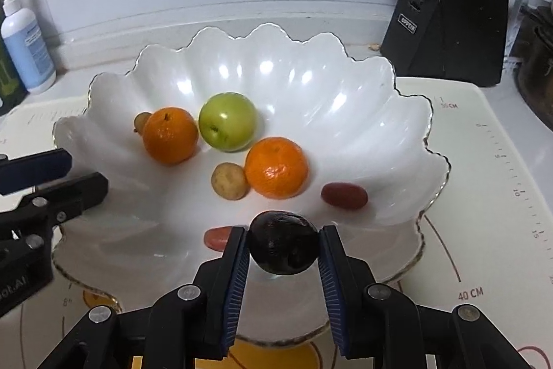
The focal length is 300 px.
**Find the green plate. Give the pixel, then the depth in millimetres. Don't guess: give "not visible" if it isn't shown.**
not visible

**Find the white scalloped bowl and give the pixel. Don't guess: give "not visible" if it isn't shown.**
<377, 113>

**Locate the dark plum with one point. Don't guess: give "not visible" if it isn't shown.**
<284, 243>

**Check whether the camera can see a green apple. Yes or no?**
Yes.

